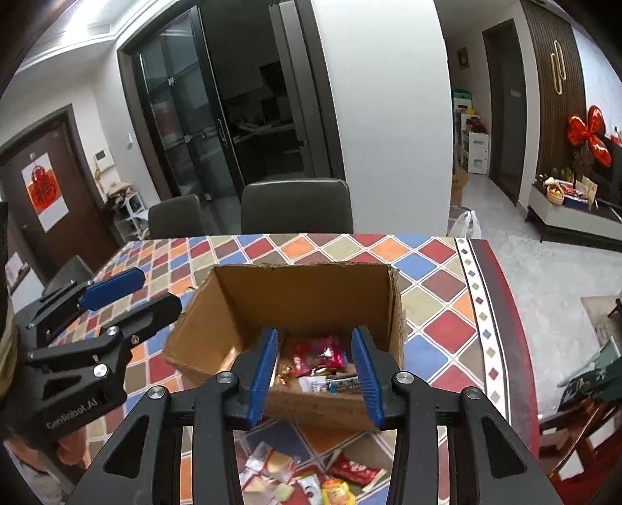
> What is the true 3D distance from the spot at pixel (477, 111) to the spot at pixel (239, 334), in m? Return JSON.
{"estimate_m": 3.9}
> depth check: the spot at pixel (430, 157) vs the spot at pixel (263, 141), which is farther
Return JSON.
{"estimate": "spot at pixel (263, 141)"}
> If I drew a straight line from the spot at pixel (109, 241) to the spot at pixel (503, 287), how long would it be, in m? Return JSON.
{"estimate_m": 2.7}
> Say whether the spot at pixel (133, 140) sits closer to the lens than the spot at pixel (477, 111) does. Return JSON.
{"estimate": true}
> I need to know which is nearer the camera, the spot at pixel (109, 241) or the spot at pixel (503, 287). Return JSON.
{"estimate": "spot at pixel (503, 287)"}
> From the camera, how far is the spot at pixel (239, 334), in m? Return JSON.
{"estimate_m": 0.4}
